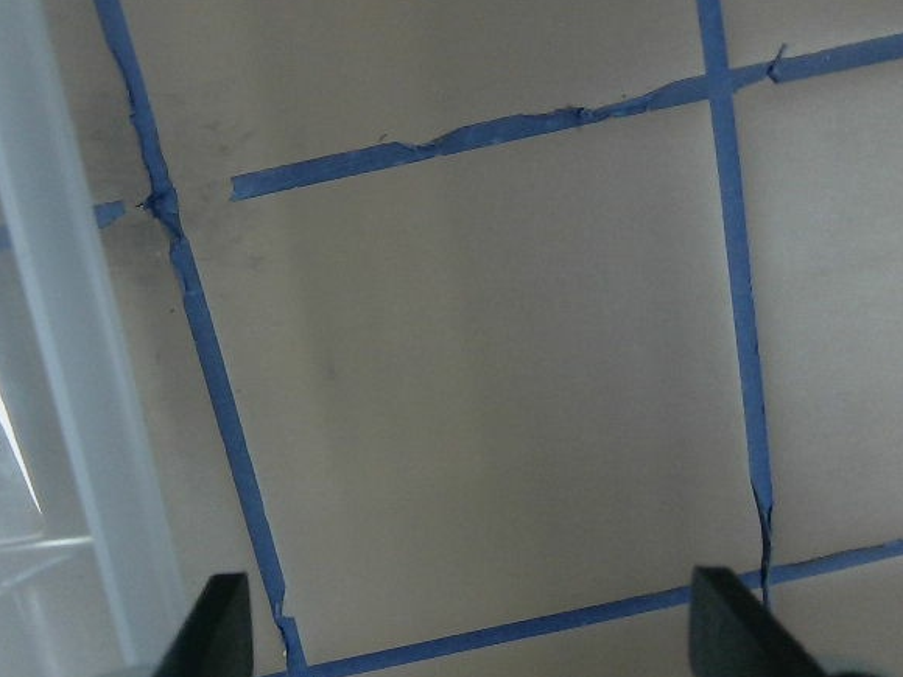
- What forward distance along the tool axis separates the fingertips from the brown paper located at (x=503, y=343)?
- 17 centimeters
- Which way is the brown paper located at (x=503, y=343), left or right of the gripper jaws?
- right
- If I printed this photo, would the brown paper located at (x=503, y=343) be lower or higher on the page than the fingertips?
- higher
